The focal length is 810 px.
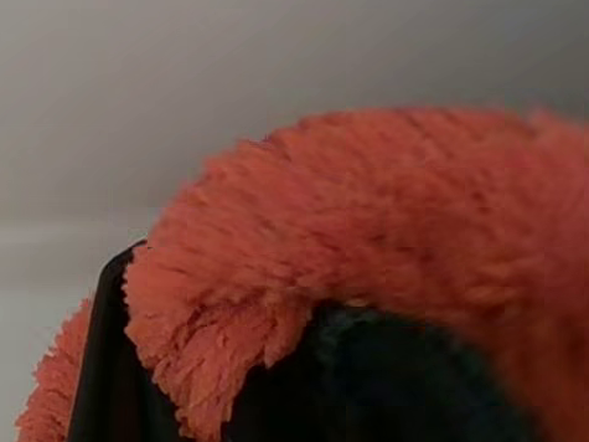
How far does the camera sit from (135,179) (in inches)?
6.13

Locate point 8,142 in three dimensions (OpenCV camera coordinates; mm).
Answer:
(-54, -15, 146)

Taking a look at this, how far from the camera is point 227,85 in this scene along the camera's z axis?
0.152 meters

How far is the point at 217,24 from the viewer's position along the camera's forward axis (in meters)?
0.144

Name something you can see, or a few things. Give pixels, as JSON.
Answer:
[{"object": "orange-red towel", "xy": [554, 261]}]

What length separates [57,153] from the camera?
0.150 meters

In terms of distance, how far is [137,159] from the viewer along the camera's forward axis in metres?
0.156

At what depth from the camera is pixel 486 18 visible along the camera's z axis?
158 mm

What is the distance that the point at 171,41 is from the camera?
0.143 m

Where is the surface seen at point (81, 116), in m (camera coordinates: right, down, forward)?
(-0.040, -0.020, 0.148)

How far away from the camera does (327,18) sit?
148mm
